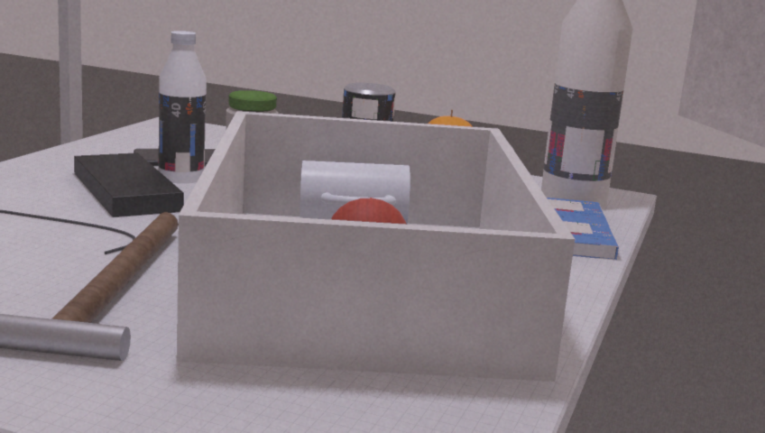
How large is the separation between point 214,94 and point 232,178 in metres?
5.083

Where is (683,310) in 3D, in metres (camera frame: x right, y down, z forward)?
(0.944, 0.296, 3.082)

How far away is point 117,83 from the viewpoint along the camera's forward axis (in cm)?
605.9

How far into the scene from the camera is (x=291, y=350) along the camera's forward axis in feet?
2.522

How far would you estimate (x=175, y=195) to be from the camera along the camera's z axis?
1.125 meters

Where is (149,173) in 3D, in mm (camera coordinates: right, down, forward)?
(-283, -52, 1192)

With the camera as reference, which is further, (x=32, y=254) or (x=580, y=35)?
(x=580, y=35)

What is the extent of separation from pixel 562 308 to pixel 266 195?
0.469m

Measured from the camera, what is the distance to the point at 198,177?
1.260 meters

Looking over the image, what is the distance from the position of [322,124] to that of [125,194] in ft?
0.769

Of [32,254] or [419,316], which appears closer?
[419,316]

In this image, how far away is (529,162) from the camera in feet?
15.915

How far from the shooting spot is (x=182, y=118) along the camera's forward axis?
1.224 metres

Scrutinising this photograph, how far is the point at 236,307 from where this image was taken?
2.482ft

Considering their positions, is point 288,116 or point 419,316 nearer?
point 419,316

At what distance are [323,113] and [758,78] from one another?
2.529 metres

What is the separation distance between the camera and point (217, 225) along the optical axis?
29.00 inches

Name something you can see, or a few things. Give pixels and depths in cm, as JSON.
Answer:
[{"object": "mug", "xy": [350, 185], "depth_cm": 102.2}, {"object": "bottle", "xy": [182, 112], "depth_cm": 122.2}]
